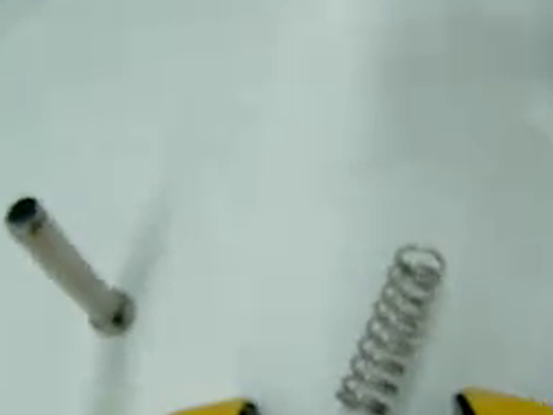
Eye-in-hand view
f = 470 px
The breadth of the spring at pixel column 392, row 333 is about 16mm.
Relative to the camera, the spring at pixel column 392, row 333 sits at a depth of 132mm.
